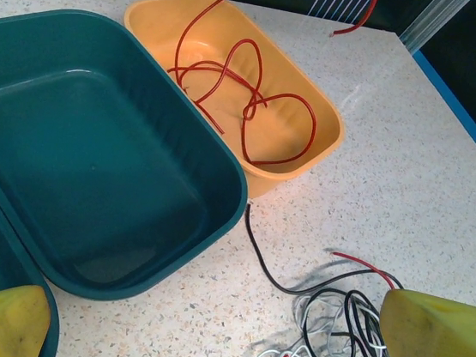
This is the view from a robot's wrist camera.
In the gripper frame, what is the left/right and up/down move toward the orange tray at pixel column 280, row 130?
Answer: right 8.0 cm, down 5.5 cm
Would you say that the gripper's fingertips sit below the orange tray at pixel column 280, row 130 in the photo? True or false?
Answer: true
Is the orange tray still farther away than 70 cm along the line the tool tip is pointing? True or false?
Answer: false
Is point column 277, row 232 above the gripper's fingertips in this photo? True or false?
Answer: true
